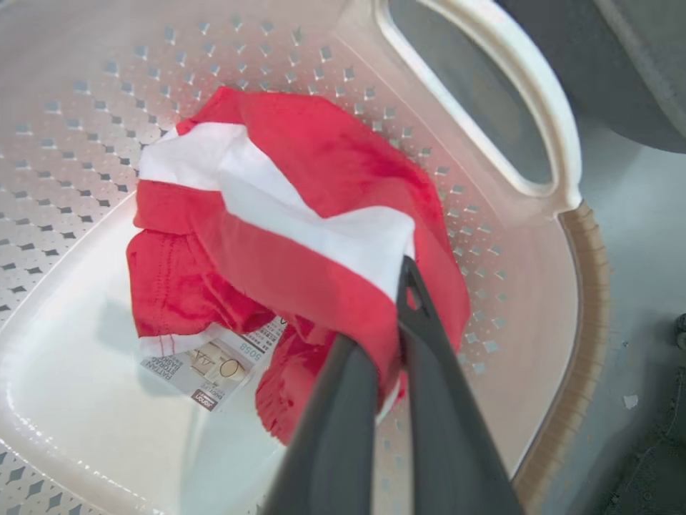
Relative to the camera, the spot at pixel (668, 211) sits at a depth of 362 mm.
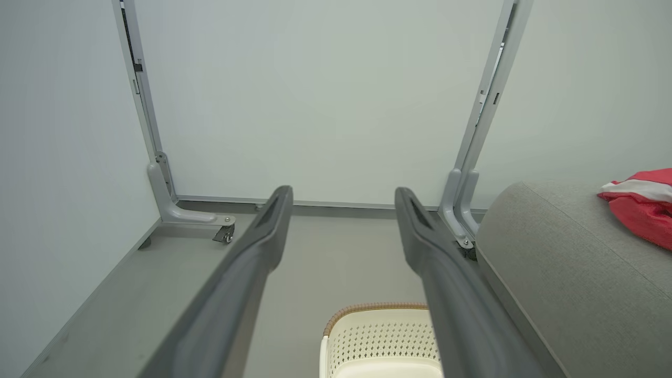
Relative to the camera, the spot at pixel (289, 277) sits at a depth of 716 mm.
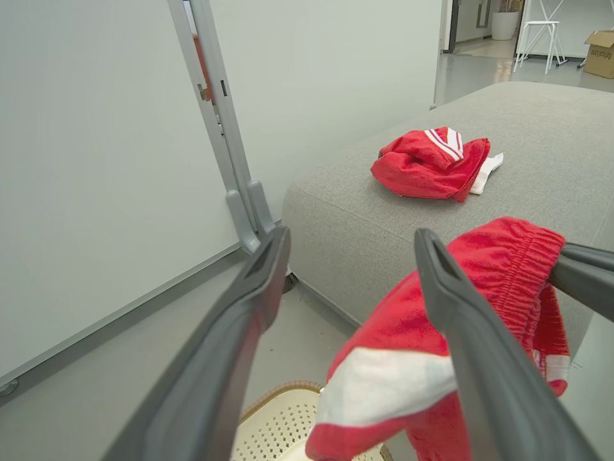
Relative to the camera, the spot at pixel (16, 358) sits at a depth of 677 mm.
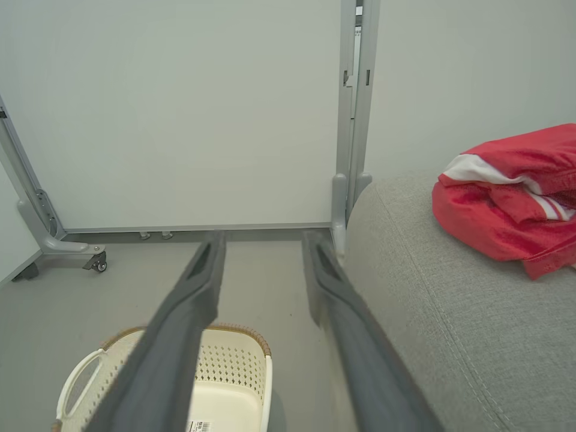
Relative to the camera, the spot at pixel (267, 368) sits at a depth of 421 mm.
